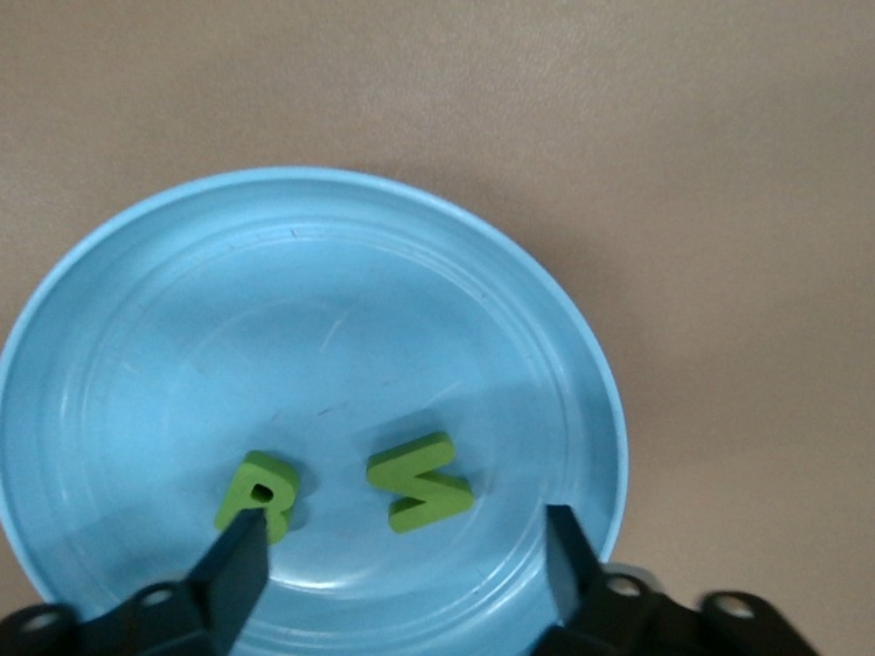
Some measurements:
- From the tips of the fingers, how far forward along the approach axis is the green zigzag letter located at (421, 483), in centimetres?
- roughly 1.9 centimetres
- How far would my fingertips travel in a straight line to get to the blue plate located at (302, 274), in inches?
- roughly 3.3 inches
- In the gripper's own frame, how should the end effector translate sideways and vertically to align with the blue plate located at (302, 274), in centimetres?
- left: 3.3 centimetres, up: 7.7 centimetres
